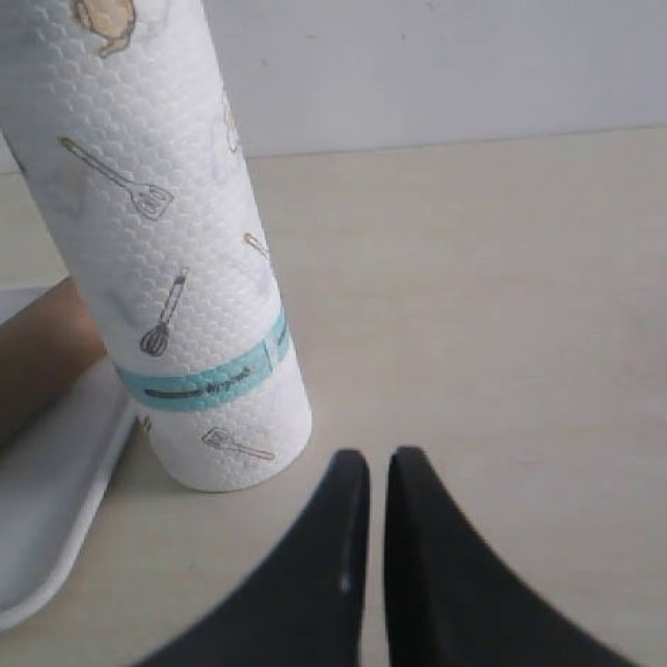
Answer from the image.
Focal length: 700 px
Input: Fingertips to the roll: how far in m? Number only.
Output: 0.172
Input: How much left-right adjustment before the fingers are lined up with the tube in m? Number only. Use signs: + is right.
Output: -0.199
Input: How far in front of the end effector tip, along its axis, is the tube in m? Number only.
Output: 0.238
